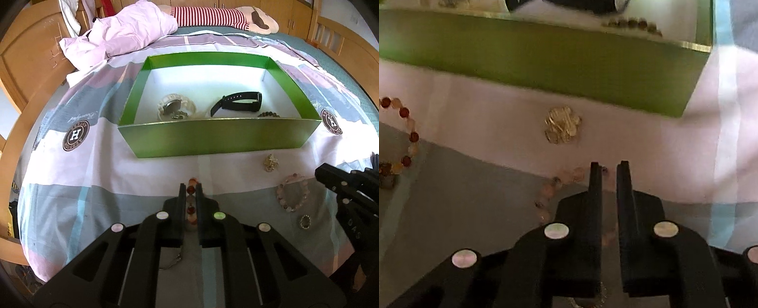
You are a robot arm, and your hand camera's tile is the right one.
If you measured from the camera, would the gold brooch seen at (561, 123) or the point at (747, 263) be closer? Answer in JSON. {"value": "point at (747, 263)"}
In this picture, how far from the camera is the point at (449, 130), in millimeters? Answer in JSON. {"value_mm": 207}
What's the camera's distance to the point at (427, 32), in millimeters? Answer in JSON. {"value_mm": 178}
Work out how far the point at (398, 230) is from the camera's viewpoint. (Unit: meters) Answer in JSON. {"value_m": 0.185}
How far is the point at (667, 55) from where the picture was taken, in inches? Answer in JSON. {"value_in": 5.5}
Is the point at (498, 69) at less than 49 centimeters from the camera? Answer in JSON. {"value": true}
